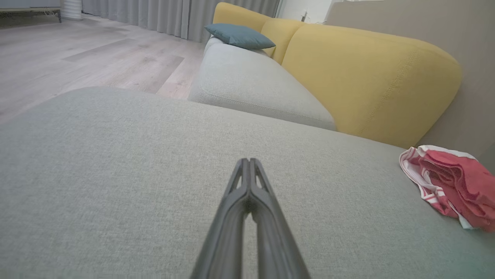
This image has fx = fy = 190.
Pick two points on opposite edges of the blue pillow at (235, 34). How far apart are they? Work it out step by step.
True size ≈ 65.9 cm
Opposite edges: (205, 27), (275, 45)
Size in the image = √((275 − 205)² + (45 − 27)²) = 72 px
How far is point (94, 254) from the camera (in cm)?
14.9
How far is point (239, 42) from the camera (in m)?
1.518
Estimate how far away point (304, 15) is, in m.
2.079
